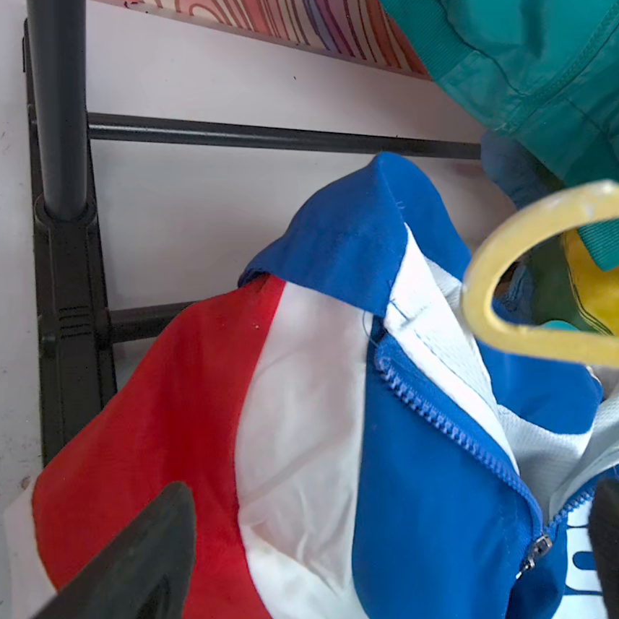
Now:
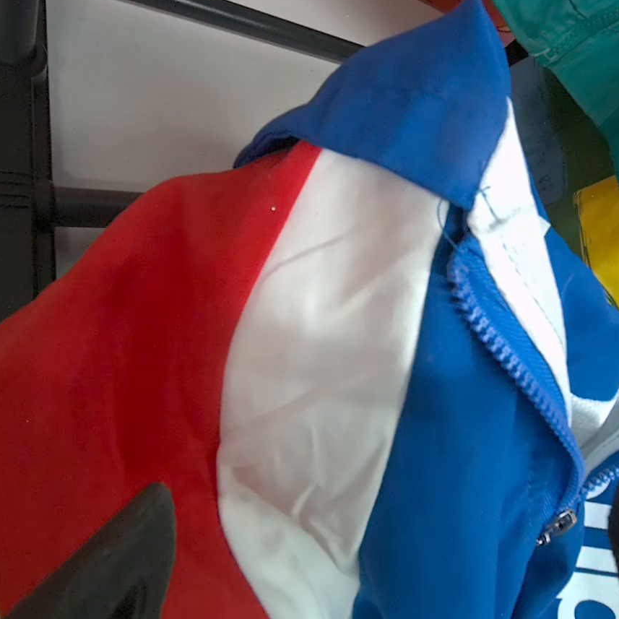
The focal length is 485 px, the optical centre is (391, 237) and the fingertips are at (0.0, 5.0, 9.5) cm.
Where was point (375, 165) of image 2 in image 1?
[318, 291]
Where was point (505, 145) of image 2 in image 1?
[406, 264]
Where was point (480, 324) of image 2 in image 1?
[408, 397]
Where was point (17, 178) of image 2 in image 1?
[81, 311]
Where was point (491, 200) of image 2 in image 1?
[400, 306]
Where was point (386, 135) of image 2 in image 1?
[323, 269]
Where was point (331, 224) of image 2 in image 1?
[297, 335]
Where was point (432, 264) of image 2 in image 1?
[366, 357]
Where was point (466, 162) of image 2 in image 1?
[377, 283]
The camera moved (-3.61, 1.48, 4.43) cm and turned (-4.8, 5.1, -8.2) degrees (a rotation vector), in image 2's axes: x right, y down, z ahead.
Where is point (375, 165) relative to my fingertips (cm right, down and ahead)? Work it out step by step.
In image 1: (318, 291)
Lens distortion: small
Corrected for the turn = (318, 291) rotated by (4.8, -5.1, 8.2) degrees = (270, 237)
Shift in x = 270 − 375 = -105 px
Pixels from centre = 270 − 391 = -121 px
Depth = (focal length × move right − pixels from centre × move ahead) ÷ shift = (485 × (-3.61) − (-121) × 4.43) ÷ (-105) = (-1750.85 − (-536.03)) ÷ (-105) = -1214.82 ÷ (-105) = 11.6 cm
Right of the camera = (x − centre x) × depth ÷ focal length = (375 − 391) × 11.6 ÷ 485 = -0.4 cm
Down from the camera = (y − centre y) × depth ÷ focal length = (165 − 237) × 11.6 ÷ 485 = -1.7 cm
From the fingertips = (right, down, depth) − fingertips = (-0.4, -1.7, 11.6) − (0.0, 5.0, 9.5) = (-0.4, -6.7, 2.1) cm
Between the fingers? no
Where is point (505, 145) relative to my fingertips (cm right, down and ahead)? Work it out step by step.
In image 1: (406, 264)
Lens distortion: small
Corrected for the turn = (406, 264) rotated by (4.8, -5.1, 8.2) degrees = (362, 222)
Shift in x = 362 − 505 = -143 px
Pixels from centre = 362 − 391 = -29 px
Depth = (focal length × move right − pixels from centre × move ahead) ÷ shift = (485 × (-3.61) − (-29) × 4.43) ÷ (-143) = (-1750.85 − (-128.47)) ÷ (-143) = -1622.38 ÷ (-143) = 11.3 cm
Right of the camera ≈ 2.7 cm
Down from the camera ≈ -2.0 cm
From the fingertips = (right, down, depth) − fingertips = (2.7, -2.0, 11.3) − (0.0, 5.0, 9.5) = (2.7, -7.0, 1.8) cm
Between the fingers? no
